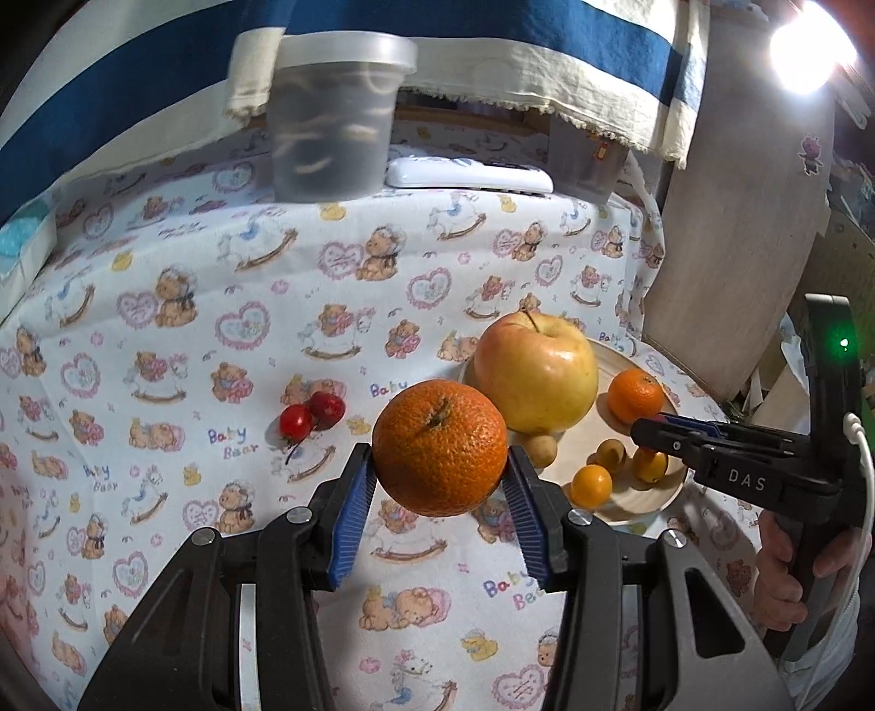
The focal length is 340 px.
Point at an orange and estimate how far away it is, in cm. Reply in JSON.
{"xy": [438, 455], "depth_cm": 10.0}
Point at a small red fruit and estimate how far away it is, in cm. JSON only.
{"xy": [326, 408], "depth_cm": 22.0}
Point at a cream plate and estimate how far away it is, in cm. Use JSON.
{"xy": [633, 500], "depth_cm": 19.4}
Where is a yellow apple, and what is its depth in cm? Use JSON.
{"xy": [536, 366], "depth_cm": 19.2}
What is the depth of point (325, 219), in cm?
17.4
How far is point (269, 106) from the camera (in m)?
0.134
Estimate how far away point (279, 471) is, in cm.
19.9
